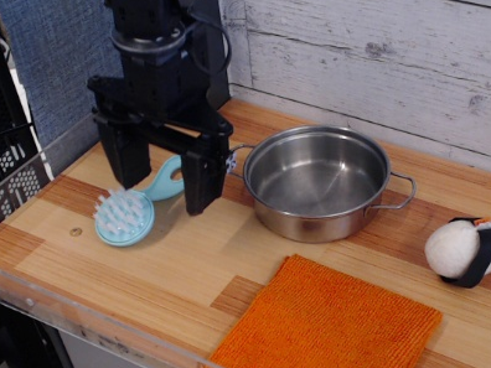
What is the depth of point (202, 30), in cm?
43.4
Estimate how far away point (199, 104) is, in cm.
44.7
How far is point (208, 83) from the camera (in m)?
0.459
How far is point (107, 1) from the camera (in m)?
0.404
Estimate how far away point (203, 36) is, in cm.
43.7
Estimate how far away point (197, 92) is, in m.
0.452
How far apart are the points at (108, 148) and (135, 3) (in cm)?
10.8
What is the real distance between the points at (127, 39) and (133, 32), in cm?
0.6
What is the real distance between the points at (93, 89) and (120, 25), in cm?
6.7
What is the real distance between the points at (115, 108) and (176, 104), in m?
0.047
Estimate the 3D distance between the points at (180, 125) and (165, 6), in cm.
6.7
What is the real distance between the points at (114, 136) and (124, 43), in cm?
7.4
